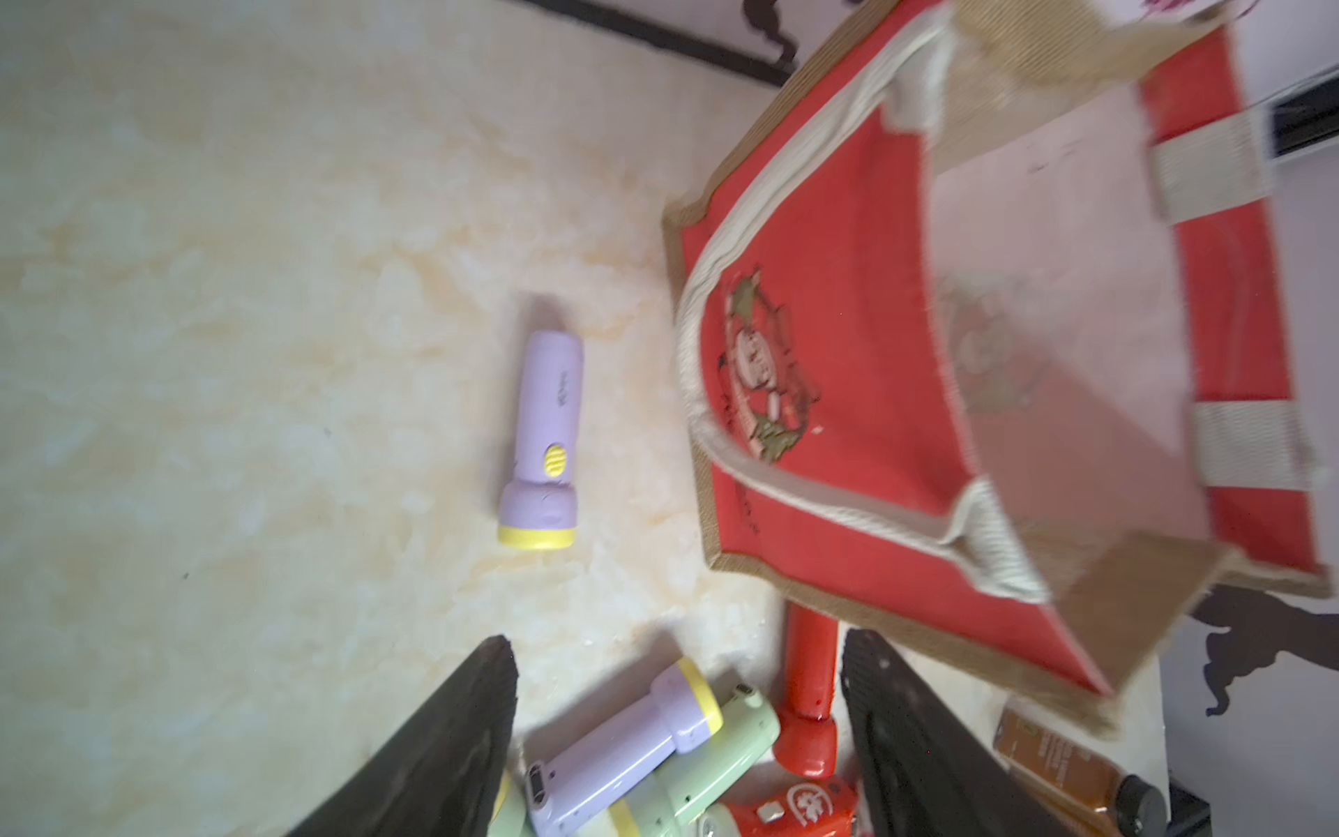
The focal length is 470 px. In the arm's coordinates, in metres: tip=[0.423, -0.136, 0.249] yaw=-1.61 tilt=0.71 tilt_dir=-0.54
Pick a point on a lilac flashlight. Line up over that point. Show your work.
Lilac flashlight: at (537, 515)
Going straight down, the gripper lands at: (548, 541)
Error right in the image ~ -0.007 m
Error up in the image ~ 0.014 m
Image right, in the arm's axes = (cos(yaw), sin(yaw)) = (cos(-1.61), sin(-1.61)) = (-0.039, -0.999)
Image up, in the arm's axes = (-sin(yaw), cos(yaw)) = (0.999, -0.039)
Move = error right * image right + error up * image up = -0.007 * (-0.039, -0.999) + 0.014 * (0.999, -0.039) = (0.014, 0.006) m
Goal = tip + move = (0.423, -0.136) + (0.014, 0.006) = (0.437, -0.130) m
Length of the move = sqrt(0.014**2 + 0.006**2) = 0.015 m
Lined up to begin with (within 0.02 m)? 0.015 < 0.02, so yes
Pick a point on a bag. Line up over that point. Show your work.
Bag: at (955, 466)
Going straight down, the gripper lands at: (548, 541)
Error right in the image ~ 0.092 m
Error up in the image ~ 0.038 m
Image right, in the arm's axes = (cos(yaw), sin(yaw)) = (cos(-1.61), sin(-1.61)) = (-0.039, -0.999)
Image up, in the arm's axes = (-sin(yaw), cos(yaw)) = (0.999, -0.039)
Move = error right * image right + error up * image up = 0.092 * (-0.039, -0.999) + 0.038 * (0.999, -0.039) = (0.034, -0.093) m
Goal = tip + move = (0.423, -0.136) + (0.034, -0.093) = (0.457, -0.229) m
Length of the move = sqrt(0.034**2 + (-0.093)**2) = 0.099 m
Lined up to begin with (within 0.02 m)? 0.099 >= 0.02, so no
